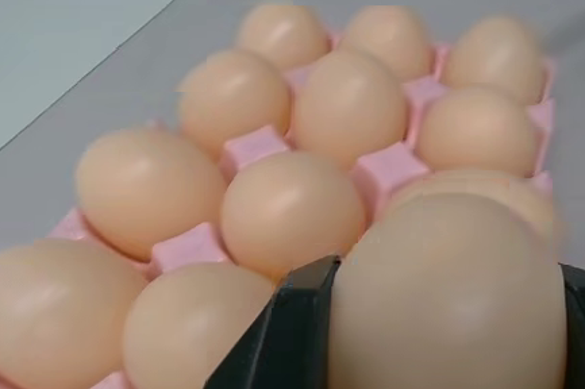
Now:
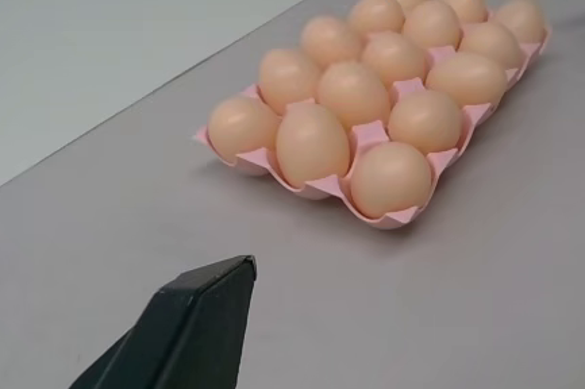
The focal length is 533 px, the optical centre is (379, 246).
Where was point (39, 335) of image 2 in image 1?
out of view
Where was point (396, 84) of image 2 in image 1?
hidden
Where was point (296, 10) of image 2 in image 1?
[94, 86]
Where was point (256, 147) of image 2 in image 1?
out of view
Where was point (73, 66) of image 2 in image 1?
out of view
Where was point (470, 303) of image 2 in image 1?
out of view
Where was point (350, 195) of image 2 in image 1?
out of view
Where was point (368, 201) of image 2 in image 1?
out of view
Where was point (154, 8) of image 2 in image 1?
out of view
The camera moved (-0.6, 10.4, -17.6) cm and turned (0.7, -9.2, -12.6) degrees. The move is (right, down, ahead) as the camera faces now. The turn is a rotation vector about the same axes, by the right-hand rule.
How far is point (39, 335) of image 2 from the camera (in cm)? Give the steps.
Match in image 1: out of view, so can't triangulate
Depth ≈ 24.0 cm
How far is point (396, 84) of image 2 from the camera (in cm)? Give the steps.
Match in image 1: hidden, so can't triangulate
Depth ≈ 31.3 cm
